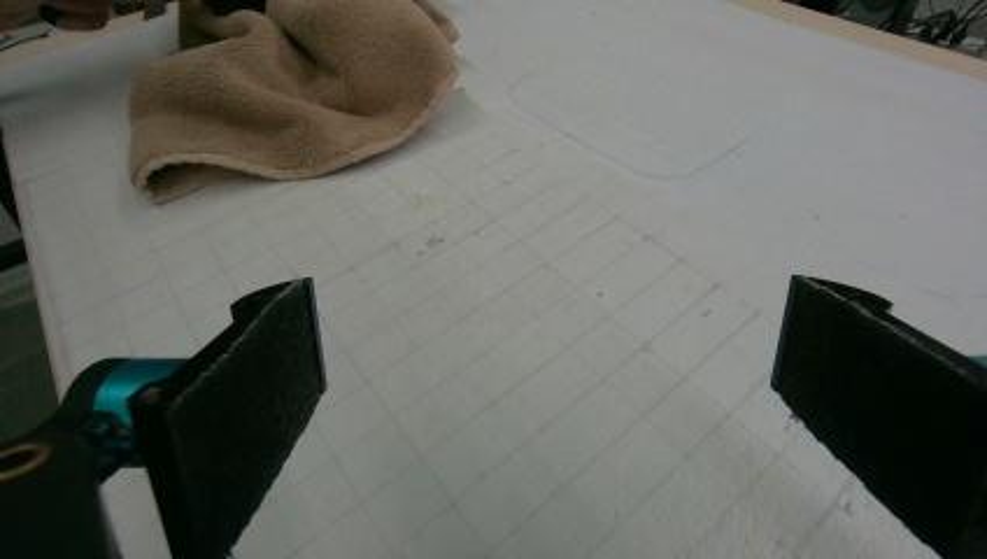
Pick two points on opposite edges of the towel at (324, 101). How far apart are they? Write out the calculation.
Physical span ≈ 18.1 cm
Endpoints: (131, 101), (438, 101)
Span in pixels = 438 − 131 = 307 px
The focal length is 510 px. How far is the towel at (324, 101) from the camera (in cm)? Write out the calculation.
Depth = focal length × physical span ÷ span in pixels = 510 × 18.1 ÷ 307 = 30.1 cm
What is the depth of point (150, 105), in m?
0.291
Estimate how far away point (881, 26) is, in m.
1.344
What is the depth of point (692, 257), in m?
0.231
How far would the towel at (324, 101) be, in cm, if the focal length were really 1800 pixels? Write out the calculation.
Depth = focal length × physical span ÷ span in pixels = 1800 × 18.1 ÷ 307 = 106.1 cm
